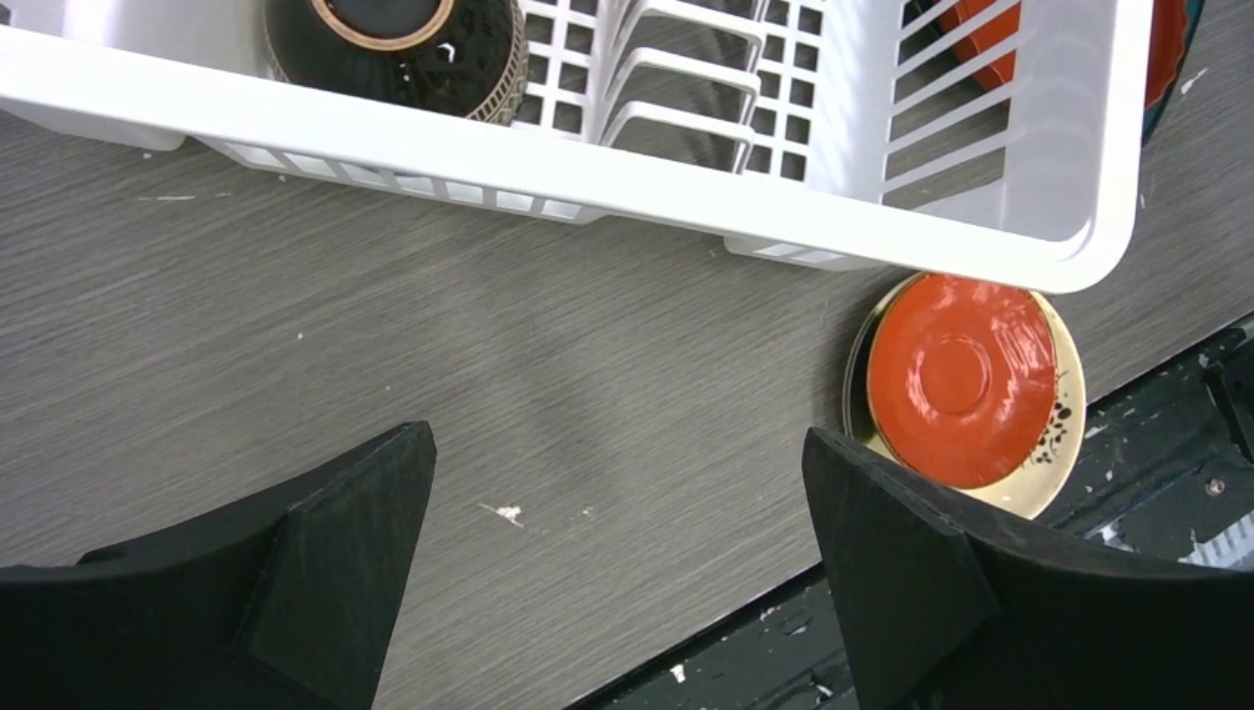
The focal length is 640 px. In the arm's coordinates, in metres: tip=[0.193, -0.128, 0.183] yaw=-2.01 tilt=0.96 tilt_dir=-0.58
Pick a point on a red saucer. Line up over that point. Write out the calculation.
Red saucer: pixel (964, 363)
Going straight down, the gripper lands at: (550, 418)
Error right in the picture ~ 0.222 m
Error up in the picture ~ 0.029 m
Picture right, in the arm's axes = (cos(yaw), sin(yaw)) = (cos(-2.01), sin(-2.01)) = (-0.425, -0.905)
Picture up, in the arm's axes = (-sin(yaw), cos(yaw)) = (0.905, -0.425)
Move = error right * picture right + error up * picture up = 0.222 * (-0.425, -0.905) + 0.029 * (0.905, -0.425) = (-0.068, -0.213) m
New position = tip + move = (0.193, -0.128) + (-0.068, -0.213) = (0.125, -0.341) m
Distance to move = sqrt((-0.068)**2 + (-0.213)**2) = 0.224 m
Lined up before moving (within 0.02 m)? 0.224 >= 0.02, so no
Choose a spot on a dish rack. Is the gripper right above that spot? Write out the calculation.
Dish rack: pixel (859, 181)
Going straight down, the gripper lands at: (550, 418)
Error right in the picture ~ 0.158 m
Error up in the picture ~ 0.123 m
Picture right, in the arm's axes = (cos(yaw), sin(yaw)) = (cos(-2.01), sin(-2.01)) = (-0.425, -0.905)
Picture up, in the arm's axes = (-sin(yaw), cos(yaw)) = (0.905, -0.425)
Move = error right * picture right + error up * picture up = 0.158 * (-0.425, -0.905) + 0.123 * (0.905, -0.425) = (0.044, -0.195) m
New position = tip + move = (0.193, -0.128) + (0.044, -0.195) = (0.237, -0.323) m
Distance to move = sqrt(0.044**2 + (-0.195)**2) = 0.200 m
Lined up (within 0.02 m)? 0.200 >= 0.02, so no
